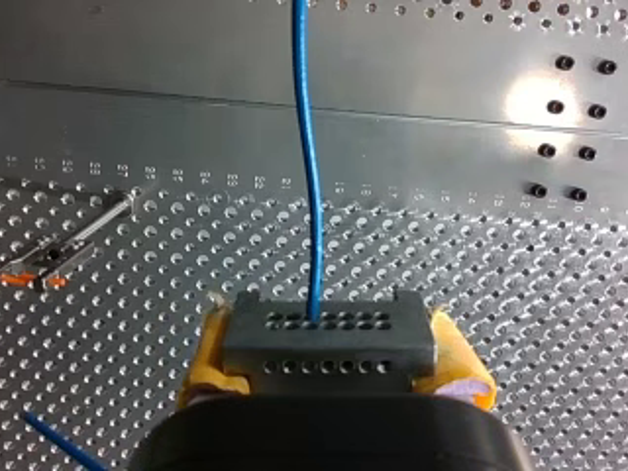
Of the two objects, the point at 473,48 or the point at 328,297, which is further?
the point at 328,297

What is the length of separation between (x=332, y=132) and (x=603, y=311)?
260 mm

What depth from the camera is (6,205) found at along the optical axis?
17.45 inches

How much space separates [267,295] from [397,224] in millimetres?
116

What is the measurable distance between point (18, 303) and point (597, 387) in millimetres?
474

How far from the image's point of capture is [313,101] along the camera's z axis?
0.422 metres

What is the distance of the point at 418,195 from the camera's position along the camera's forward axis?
44.2cm

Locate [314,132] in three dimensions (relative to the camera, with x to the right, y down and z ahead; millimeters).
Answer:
(1, -74, 428)

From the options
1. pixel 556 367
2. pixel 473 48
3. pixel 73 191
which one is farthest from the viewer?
pixel 556 367

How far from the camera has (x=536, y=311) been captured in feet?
1.539

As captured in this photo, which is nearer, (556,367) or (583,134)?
(583,134)

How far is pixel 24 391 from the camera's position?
0.488 metres

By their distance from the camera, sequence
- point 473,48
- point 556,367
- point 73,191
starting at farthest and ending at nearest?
point 556,367 → point 73,191 → point 473,48

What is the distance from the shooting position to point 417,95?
0.421m

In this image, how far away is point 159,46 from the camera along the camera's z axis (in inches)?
16.22

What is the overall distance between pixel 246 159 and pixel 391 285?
149mm

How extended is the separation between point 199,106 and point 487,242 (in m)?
0.237

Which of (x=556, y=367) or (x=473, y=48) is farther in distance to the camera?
(x=556, y=367)

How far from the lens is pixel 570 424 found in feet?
1.637

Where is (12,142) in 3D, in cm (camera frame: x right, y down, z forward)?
(-21.6, -6.7, 43.0)

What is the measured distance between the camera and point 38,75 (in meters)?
0.417

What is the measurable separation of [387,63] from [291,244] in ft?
0.488

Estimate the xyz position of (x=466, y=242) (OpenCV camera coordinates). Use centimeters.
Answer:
(11.7, 0.5, 45.3)
